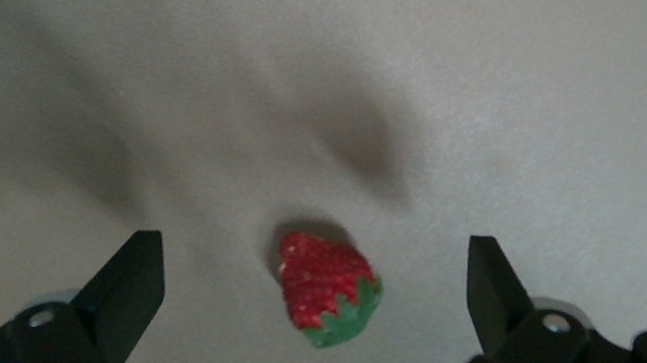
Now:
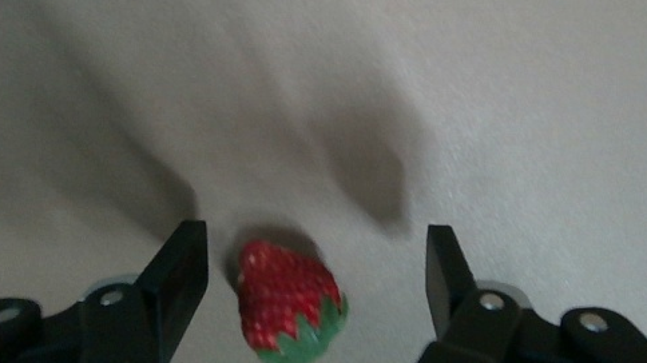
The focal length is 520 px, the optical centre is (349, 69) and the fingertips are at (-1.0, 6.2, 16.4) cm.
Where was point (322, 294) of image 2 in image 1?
[358, 276]
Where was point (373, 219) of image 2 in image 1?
[385, 203]
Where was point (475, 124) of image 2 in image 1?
[484, 110]
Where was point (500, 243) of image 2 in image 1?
[518, 219]
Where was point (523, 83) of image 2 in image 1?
[527, 69]
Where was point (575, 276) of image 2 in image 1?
[590, 246]
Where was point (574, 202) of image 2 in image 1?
[584, 175]
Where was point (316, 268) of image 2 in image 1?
[350, 253]
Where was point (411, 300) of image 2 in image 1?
[438, 278]
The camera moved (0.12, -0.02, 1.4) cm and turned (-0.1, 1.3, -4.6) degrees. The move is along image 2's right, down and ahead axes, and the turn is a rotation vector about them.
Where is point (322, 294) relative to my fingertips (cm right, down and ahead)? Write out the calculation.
Same point in image 1: (358, 276)
Lens distortion: small
Without the rotation = (358, 276) rotated by (0.1, -1.3, 4.6) degrees = (330, 275)
Disparity in y = 275 - 294 = -19 px
Pixels from centre = 275 - 69 = 206 px
Depth = (focal length · move down - pixels from centre · move ahead) / disparity = (520 · (-0.02) - 206 · 1.4) / (-19) = (-10.4 - 288.4) / (-19) = -298.8 / (-19) = 15.7 cm
Right of the camera = (x - centre x) · depth / focal length = (322 - 349) · 15.7 / 520 = -0.8 cm
Down from the camera = (y - centre y) · depth / focal length = (294 - 69) · 15.7 / 520 = 6.8 cm
Offset = (right, down, depth) - fingertips = (-0.8, 6.8, 15.7) - (-1.0, 6.2, 16.4) = (0.2, 0.6, -0.7) cm
Between the fingers? yes
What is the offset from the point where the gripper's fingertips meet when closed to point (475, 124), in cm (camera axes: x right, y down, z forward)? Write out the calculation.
Same point in image 1: (484, 110)
Lens distortion: small
Without the rotation = (484, 110) rotated by (0.1, -1.3, 4.6) degrees = (468, 119)
Disparity in x = 468 - 475 = -7 px, too small to triangulate
Depth by eye ≈ 16.2 cm
Right of the camera = (x - centre x) · depth / focal length = (475 - 349) · 16.2 / 520 = 3.9 cm
Down from the camera = (y - centre y) · depth / focal length = (124 - 69) · 16.2 / 520 = 1.7 cm
Offset = (right, down, depth) - fingertips = (3.9, 1.7, 16.2) - (-1.0, 6.2, 16.4) = (4.9, -4.5, -0.2) cm
Between the fingers? no
